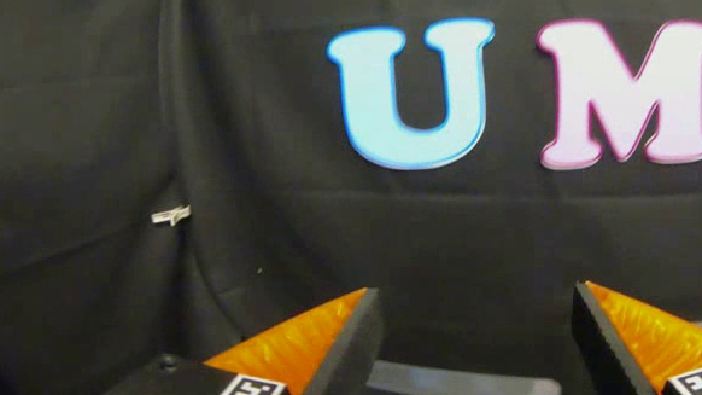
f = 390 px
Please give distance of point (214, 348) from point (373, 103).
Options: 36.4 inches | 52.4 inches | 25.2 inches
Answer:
36.4 inches
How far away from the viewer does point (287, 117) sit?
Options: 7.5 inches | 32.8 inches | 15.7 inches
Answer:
32.8 inches
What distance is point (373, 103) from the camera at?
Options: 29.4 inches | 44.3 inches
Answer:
29.4 inches
